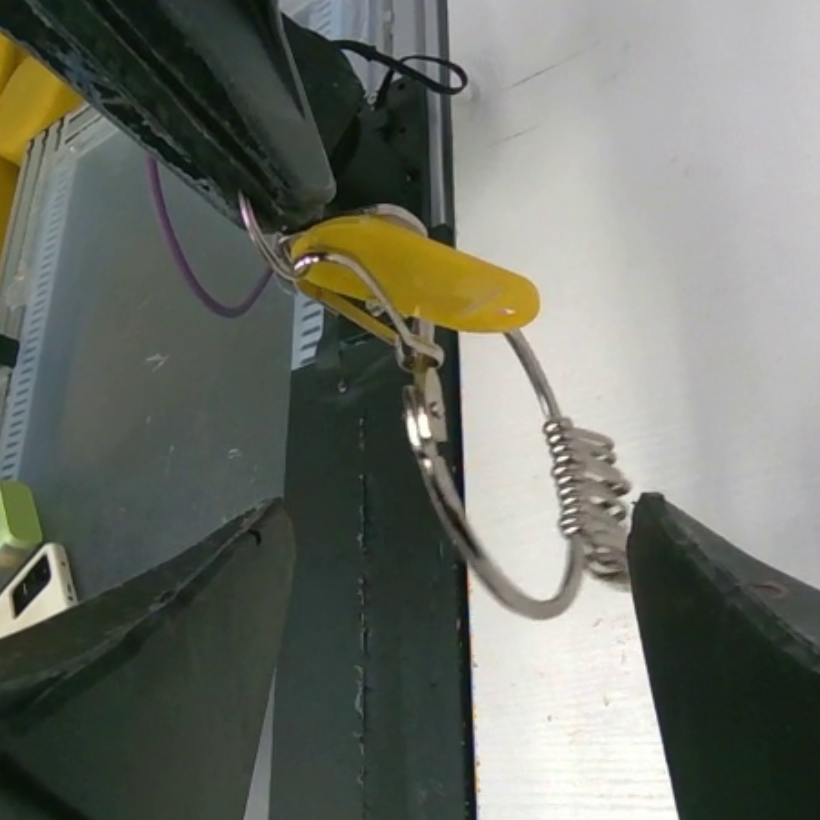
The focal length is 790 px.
fingertip approach distance the yellow key at x=446, y=288 = 26 millimeters
the yellow key at x=446, y=288 side-to-side offset from the fingertips = 2 millimeters to the left
